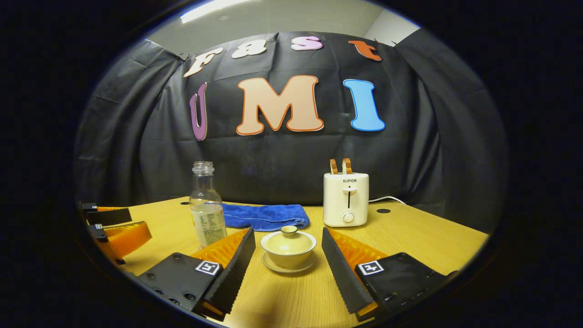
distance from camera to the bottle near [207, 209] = 20.8cm.
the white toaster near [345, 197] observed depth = 36.5cm.
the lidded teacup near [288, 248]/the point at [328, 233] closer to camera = The point at [328, 233].
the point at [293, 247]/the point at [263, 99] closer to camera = The point at [293, 247].
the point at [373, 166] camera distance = 56.3cm.
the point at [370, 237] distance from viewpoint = 29.4cm.
